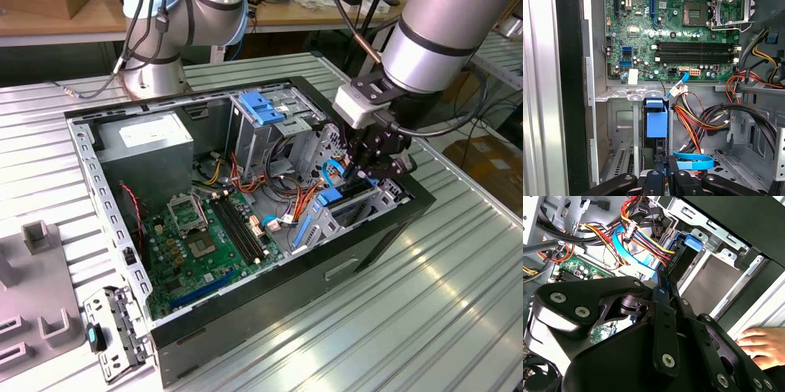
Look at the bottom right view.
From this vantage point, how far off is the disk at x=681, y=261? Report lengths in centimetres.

About 16.3 centimetres from the camera.

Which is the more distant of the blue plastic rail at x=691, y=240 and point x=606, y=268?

The more distant is point x=606, y=268.

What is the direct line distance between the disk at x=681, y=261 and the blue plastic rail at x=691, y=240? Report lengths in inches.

Roughly 0.9 inches.

